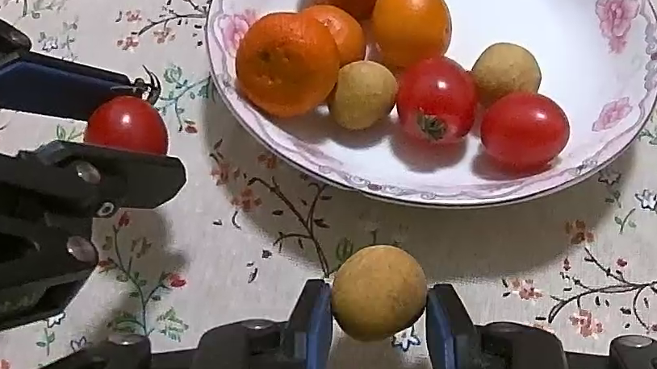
Would turning the camera to the left make the red cherry tomato at pixel (435, 91) drift toward the edge of the frame?
a) yes b) no
a

If this photo were printed mirror-reversed across a two-page spread, which page would the red cherry tomato at pixel (435, 91) be on, left or right?
a) right b) left
b

